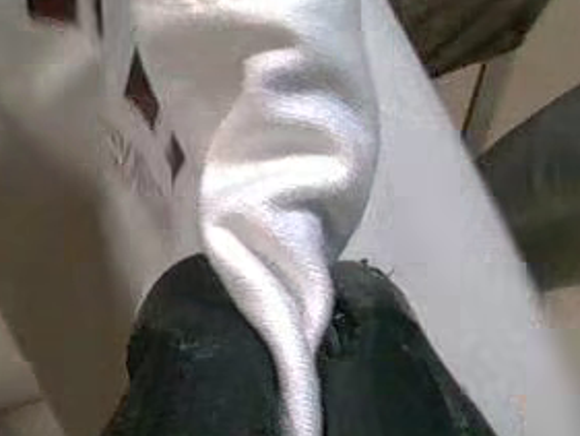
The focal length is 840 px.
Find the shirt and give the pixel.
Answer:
(240,3)

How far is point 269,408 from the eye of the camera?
0.213 ft

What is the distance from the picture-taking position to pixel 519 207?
446 millimetres

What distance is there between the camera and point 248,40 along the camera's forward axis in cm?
8.3

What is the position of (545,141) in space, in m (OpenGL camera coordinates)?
(0.127, 0.037, -0.431)

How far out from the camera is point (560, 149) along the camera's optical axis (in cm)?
42.0

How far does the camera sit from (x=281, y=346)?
7.0 centimetres

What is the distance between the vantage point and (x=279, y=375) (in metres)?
0.069

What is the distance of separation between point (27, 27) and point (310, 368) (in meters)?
0.156

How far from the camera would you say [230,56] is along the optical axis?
85 mm

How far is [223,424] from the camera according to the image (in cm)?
6.2

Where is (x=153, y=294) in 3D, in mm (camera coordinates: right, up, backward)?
(-13, -7, -76)

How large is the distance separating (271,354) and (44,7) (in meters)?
0.145
